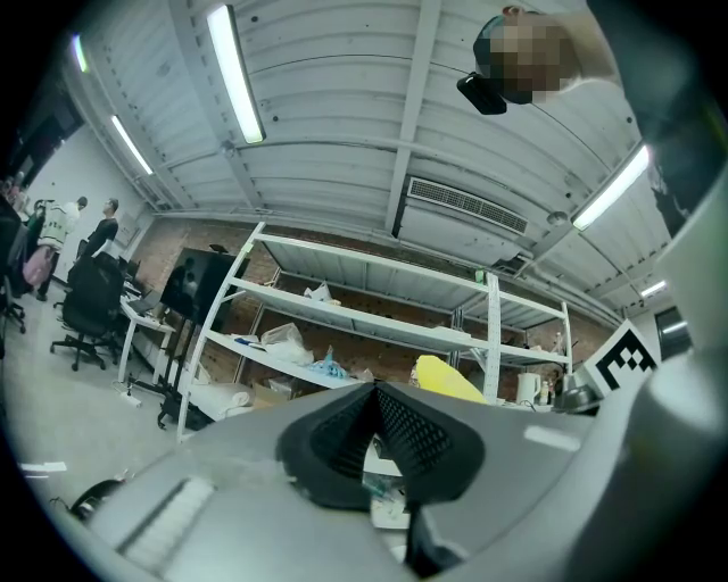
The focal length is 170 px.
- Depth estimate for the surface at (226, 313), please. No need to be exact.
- 1.1 metres
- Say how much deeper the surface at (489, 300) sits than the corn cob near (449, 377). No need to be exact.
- 0.9 metres
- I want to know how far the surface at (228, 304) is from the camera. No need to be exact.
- 1.2 metres
